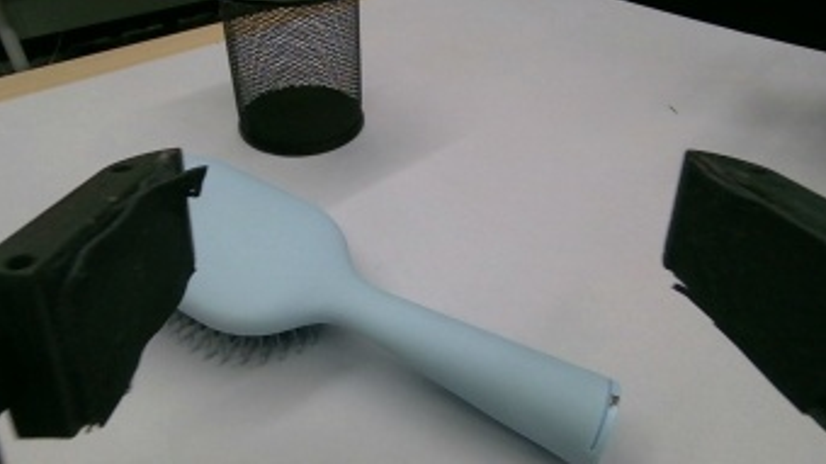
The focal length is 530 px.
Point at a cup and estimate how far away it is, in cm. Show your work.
Position in the image: (295, 52)
Edge pixels: (229, 54), (358, 54)
Size in pixels = 358 − 229 = 129 px
Physical size ≈ 7.3 cm
Depth = focal length × physical size / size in pixels = 530 × 7.3 / 129 = 30.0 cm
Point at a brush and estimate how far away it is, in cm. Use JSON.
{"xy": [295, 270], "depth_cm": 20.2}
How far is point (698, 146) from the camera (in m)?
0.344
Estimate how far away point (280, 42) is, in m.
0.283
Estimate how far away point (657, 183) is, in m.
0.311
